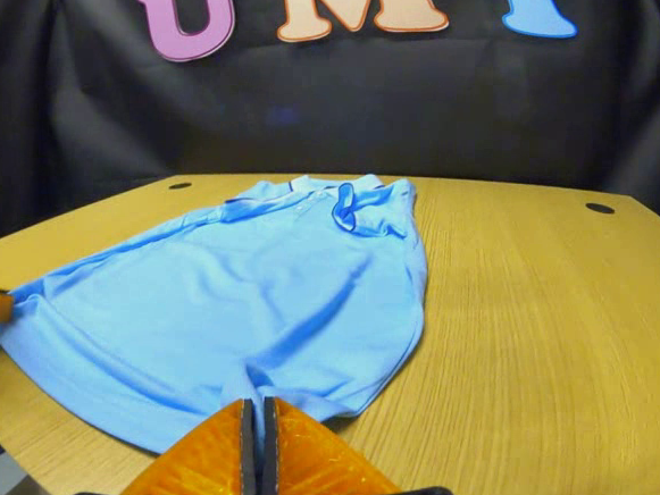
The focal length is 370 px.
depth reading for point (x=52, y=131): 80.1 centimeters
d(point (x=490, y=99), point (x=398, y=240)): 47.5 centimeters
point (x=454, y=207) depth value: 53.1 centimeters
point (x=163, y=470) camera depth: 7.8 centimeters
point (x=490, y=99) camera range: 63.5 centimeters
which farther point (x=398, y=240) or point (x=407, y=82): point (x=407, y=82)
dist point (x=118, y=84) to point (x=407, y=82): 75.5 centimeters
